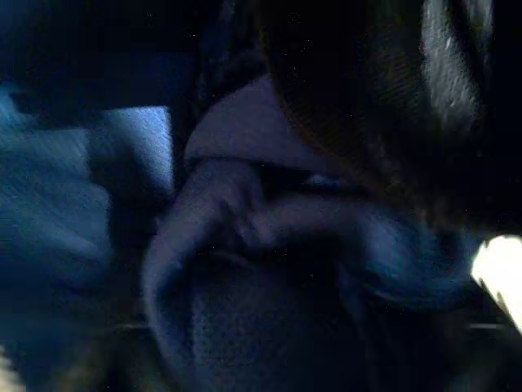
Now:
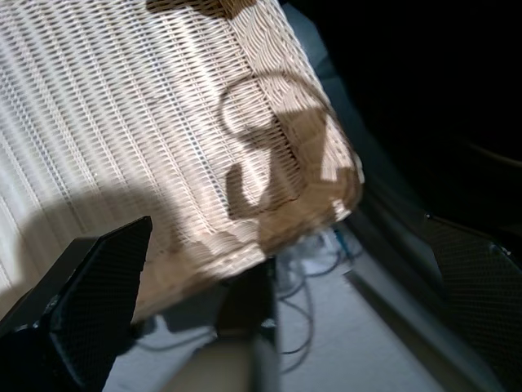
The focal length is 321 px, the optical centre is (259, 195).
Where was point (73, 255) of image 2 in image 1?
on the gripper
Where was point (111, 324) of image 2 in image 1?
on the gripper
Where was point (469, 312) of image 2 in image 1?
on the gripper
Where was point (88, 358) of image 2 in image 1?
on the gripper
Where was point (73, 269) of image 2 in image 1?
on the gripper
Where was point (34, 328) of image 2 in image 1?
out of view
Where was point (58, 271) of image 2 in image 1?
on the gripper
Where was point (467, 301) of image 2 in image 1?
on the gripper
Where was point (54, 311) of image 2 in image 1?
on the gripper
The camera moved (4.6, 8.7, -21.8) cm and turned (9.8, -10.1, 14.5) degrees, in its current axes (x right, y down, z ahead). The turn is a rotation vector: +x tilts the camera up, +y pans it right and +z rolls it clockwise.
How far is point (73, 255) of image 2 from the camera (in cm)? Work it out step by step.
Match in image 1: it moves with the camera, so can't triangulate
Depth ≈ 7.7 cm
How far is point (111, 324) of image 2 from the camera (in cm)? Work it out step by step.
Match in image 1: it moves with the camera, so can't triangulate
Depth ≈ 8.2 cm
